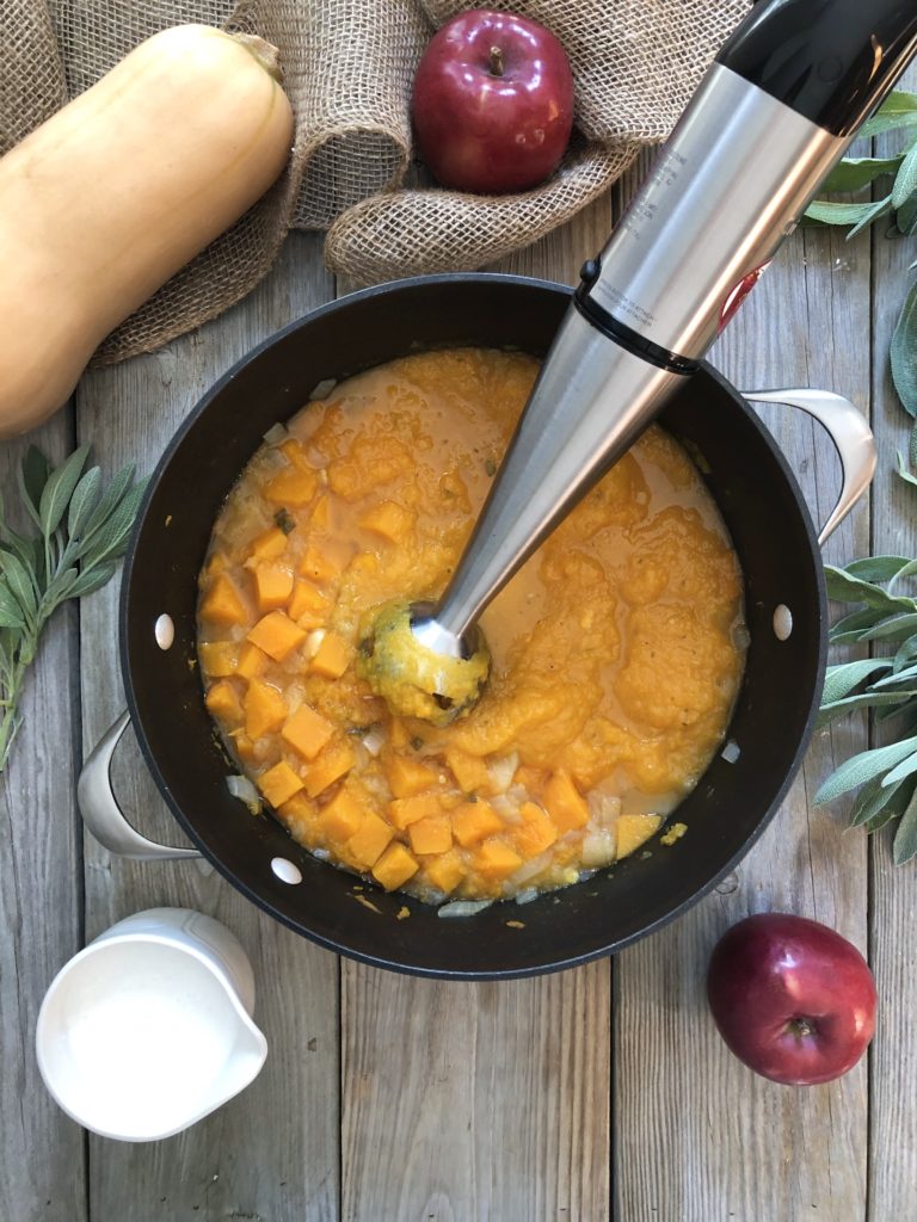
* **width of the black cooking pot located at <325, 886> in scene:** 28.4 centimetres
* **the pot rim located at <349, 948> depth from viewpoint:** 60.5 centimetres
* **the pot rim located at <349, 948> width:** 26.9 centimetres
